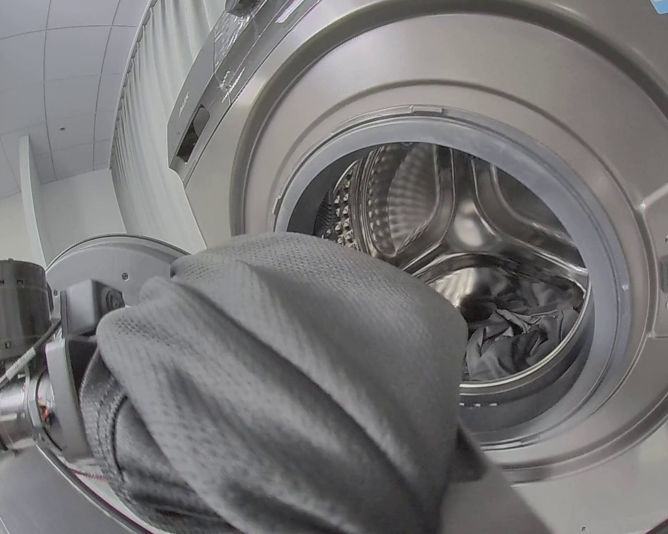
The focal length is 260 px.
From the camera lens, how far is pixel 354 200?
1.731ft

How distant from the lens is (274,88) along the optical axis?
19.4 cm

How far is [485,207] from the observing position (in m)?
0.366

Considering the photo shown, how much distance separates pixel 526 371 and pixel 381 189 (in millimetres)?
412

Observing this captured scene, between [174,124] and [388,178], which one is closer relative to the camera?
[174,124]

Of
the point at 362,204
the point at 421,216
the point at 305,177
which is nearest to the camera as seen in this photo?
the point at 305,177

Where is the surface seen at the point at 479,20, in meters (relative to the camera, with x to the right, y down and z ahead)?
(0.071, -0.135, 0.089)

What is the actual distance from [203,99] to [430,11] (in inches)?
9.88

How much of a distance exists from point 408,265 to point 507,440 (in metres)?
0.377

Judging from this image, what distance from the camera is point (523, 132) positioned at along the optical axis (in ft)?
0.337

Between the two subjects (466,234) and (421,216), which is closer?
(466,234)

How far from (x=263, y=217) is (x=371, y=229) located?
32.3cm

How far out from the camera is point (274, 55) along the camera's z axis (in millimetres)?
174

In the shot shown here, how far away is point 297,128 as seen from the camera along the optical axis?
0.206 meters

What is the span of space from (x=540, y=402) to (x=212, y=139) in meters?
0.439

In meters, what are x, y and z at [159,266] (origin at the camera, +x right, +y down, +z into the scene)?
(-0.210, 0.003, 0.292)

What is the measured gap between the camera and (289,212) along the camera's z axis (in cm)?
23.9

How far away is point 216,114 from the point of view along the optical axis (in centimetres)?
25.2

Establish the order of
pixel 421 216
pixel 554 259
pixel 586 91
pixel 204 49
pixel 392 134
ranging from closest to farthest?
1. pixel 586 91
2. pixel 392 134
3. pixel 204 49
4. pixel 554 259
5. pixel 421 216

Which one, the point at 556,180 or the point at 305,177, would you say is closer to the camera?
the point at 556,180

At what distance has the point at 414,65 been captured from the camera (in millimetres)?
126

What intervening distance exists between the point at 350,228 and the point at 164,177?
5.949 ft

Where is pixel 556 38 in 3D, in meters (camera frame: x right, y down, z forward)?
(0.105, -0.116, 0.069)
